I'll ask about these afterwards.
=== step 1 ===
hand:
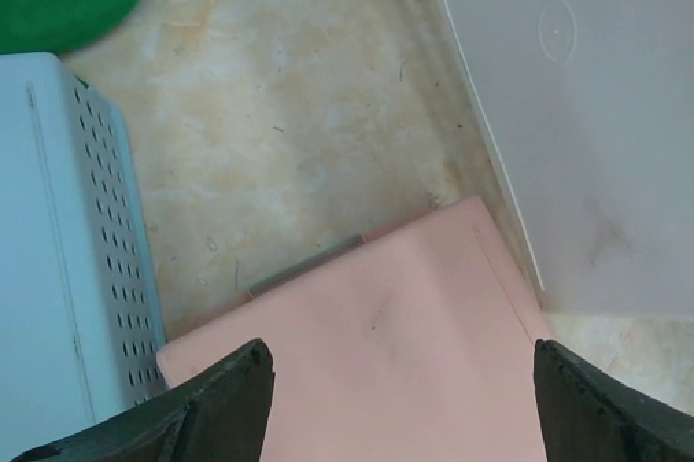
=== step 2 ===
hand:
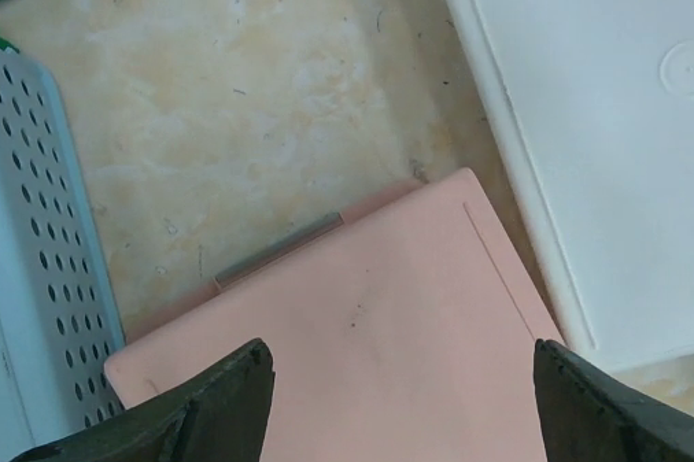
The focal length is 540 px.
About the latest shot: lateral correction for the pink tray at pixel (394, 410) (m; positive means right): -0.004
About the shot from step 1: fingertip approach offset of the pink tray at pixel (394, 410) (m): 0.046
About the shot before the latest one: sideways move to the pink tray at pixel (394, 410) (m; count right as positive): -0.005
